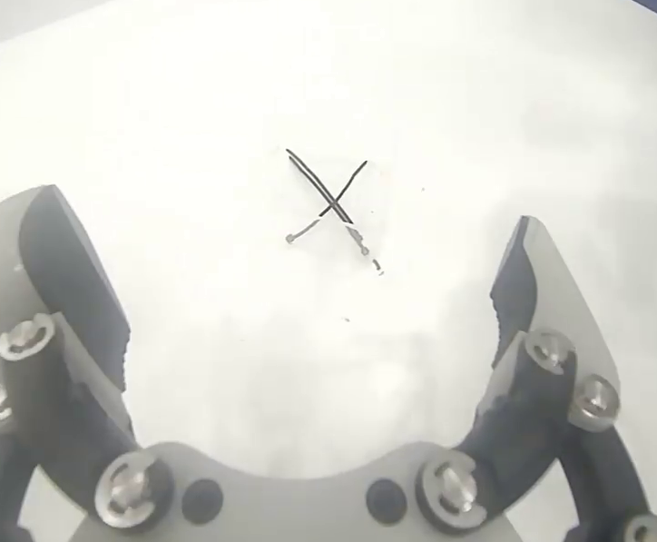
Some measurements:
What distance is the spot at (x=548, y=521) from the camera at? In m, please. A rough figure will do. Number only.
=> 0.24
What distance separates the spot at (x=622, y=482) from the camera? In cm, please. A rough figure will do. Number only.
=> 8
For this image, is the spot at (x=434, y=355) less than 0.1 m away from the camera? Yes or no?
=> No
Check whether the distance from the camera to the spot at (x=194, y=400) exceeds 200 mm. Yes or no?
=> Yes
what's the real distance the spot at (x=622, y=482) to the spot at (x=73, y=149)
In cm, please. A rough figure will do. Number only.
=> 36
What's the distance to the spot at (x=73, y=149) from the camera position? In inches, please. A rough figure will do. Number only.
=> 12
